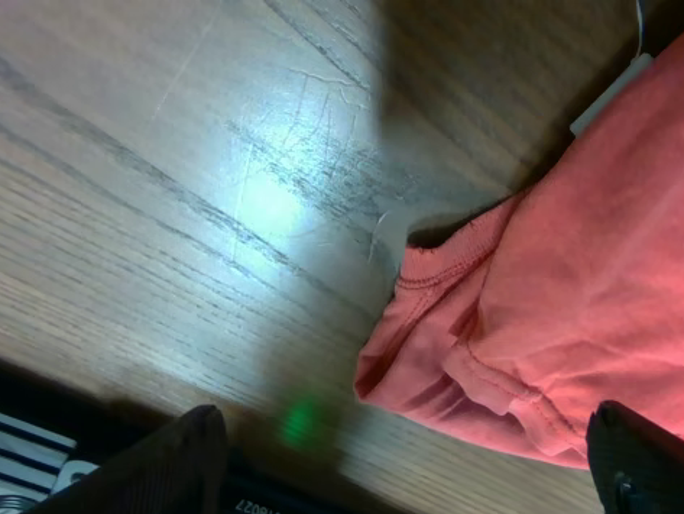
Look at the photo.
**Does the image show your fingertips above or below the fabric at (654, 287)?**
below

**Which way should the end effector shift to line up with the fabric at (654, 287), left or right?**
right

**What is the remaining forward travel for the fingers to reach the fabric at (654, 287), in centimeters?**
7.4 cm

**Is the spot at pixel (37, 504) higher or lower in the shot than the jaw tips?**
lower

